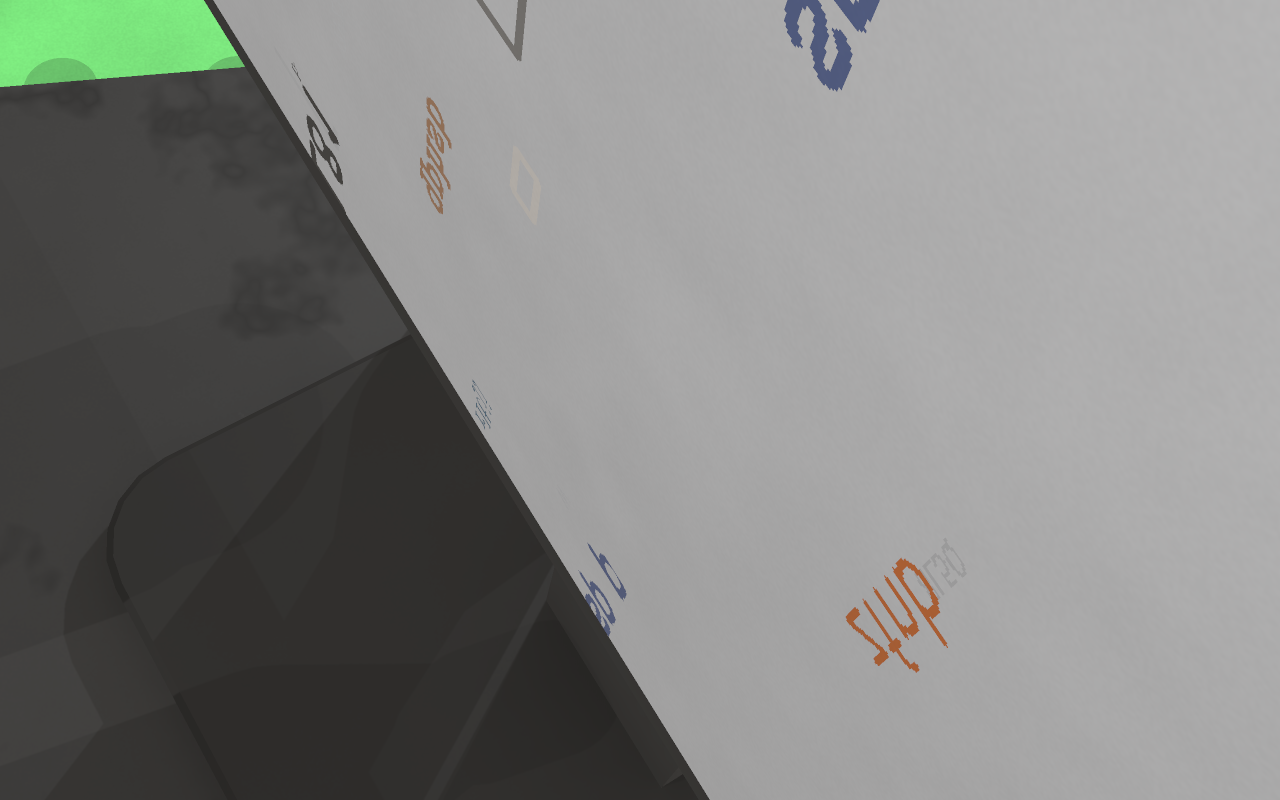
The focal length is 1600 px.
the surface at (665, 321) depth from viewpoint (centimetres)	20.5
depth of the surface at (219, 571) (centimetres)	40.0
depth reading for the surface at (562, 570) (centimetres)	32.9
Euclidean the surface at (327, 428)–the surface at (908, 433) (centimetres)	28.0
